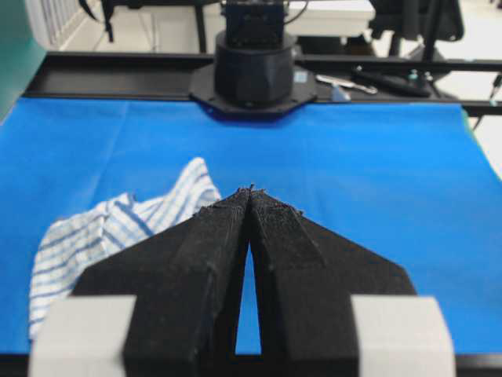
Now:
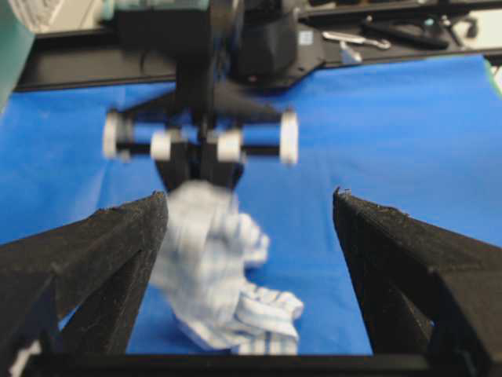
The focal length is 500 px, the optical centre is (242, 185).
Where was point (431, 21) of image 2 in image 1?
[416, 75]
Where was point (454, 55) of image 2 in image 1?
[434, 102]
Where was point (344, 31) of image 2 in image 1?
[336, 76]
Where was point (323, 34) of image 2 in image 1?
[317, 76]
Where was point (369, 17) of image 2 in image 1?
[360, 67]
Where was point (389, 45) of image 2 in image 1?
[376, 91]
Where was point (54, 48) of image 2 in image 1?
[64, 65]
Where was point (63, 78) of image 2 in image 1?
[69, 91]
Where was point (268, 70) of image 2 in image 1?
[264, 98]
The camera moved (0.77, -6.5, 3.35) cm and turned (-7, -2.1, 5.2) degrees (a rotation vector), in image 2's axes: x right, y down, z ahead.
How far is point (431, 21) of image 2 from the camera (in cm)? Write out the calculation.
In image 1: (416, 75)
Lens distortion: small
With the camera's turn undone = (416, 75) rotated by (7, 2.1, -5.2) degrees = (430, -10)
Shift in y = -10 - 21 = -31 px
Pixels from centre = -10 - 185 = -195 px
Depth = (focal length * move down - pixels from centre * move ahead) / shift = (500 * (-6.5) - (-195) * 3.35) / (-31) = (-3250 - (-653.25)) / (-31) = -2596.75 / (-31) = 83.8 cm
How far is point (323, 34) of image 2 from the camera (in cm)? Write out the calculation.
In image 1: (317, 76)
Lens distortion: small
With the camera's turn undone = (317, 76) rotated by (7, 2.1, -5.2) degrees = (325, 2)
Shift in y = 2 - 34 = -32 px
Pixels from centre = 2 - 185 = -183 px
Depth = (focal length * move down - pixels from centre * move ahead) / shift = (500 * (-6.5) - (-183) * 3.35) / (-32) = (-3250 - (-613.05)) / (-32) = -2636.95 / (-32) = 82.4 cm
